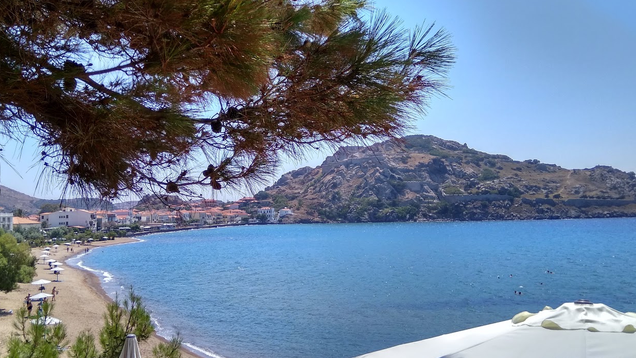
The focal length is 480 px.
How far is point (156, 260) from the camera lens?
52.1 m

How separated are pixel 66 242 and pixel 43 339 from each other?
64.0 m

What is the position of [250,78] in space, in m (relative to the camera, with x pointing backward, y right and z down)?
(-1.60, -0.23, -0.34)

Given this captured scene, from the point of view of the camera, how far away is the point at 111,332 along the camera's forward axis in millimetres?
4587

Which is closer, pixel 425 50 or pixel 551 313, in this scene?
pixel 425 50

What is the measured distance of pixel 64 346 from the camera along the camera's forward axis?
5.57 m

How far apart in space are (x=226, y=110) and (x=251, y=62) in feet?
1.41

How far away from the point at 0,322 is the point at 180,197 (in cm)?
1748

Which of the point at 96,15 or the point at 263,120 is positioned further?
the point at 263,120

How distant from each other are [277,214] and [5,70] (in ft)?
236

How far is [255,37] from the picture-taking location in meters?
1.51

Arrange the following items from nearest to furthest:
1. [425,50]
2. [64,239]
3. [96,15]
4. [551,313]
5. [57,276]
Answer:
[96,15]
[425,50]
[551,313]
[57,276]
[64,239]

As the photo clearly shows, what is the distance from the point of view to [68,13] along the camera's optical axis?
1536 mm

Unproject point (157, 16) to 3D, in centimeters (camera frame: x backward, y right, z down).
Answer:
(-142, -49, -50)

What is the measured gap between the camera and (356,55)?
1911mm

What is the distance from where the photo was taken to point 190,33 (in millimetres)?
1463

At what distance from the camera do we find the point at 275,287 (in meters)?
33.0

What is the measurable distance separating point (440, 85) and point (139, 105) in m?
1.28

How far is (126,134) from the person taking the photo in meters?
1.72

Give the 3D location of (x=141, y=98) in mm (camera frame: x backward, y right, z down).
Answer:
(-1679, -638, -292)

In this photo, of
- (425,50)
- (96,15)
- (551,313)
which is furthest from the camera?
(551,313)

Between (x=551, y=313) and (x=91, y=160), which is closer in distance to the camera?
(x=91, y=160)

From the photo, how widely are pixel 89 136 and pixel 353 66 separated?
1.03 meters
